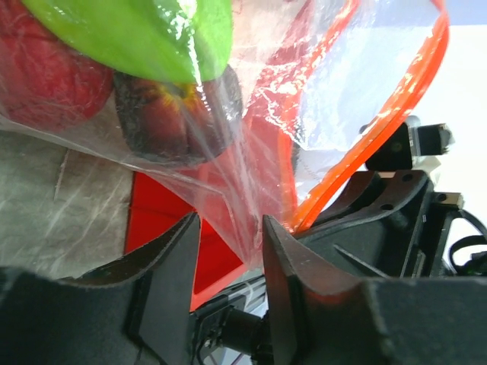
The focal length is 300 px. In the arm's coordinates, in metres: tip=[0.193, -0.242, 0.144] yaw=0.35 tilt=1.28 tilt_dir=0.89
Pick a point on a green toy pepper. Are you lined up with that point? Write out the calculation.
Green toy pepper: pixel (171, 41)
Where the gripper would land, going straight down: (42, 185)
Offset right in the image ≈ -0.030 m (measured in the arm's xy plane; from this camera angle, the point appears right of the landing spot)
Offset up in the image ≈ 0.078 m
Image right, in the arm's axes = (cos(yaw), sin(yaw)) = (cos(0.35), sin(0.35)) = (0.939, 0.343)
Image up, in the arm's axes = (-sin(yaw), cos(yaw)) = (-0.343, 0.939)
Move = offset right × image right + offset up × image up = -0.030 × (0.939, 0.343) + 0.078 × (-0.343, 0.939) = (-0.055, 0.063) m
Goal = tip + move = (0.193, -0.242) + (-0.055, 0.063) = (0.138, -0.179) m
Length of the move = √((-0.055)² + 0.063²) = 0.084 m
Lined up (within 0.02 m)? 0.084 ≥ 0.02, so no
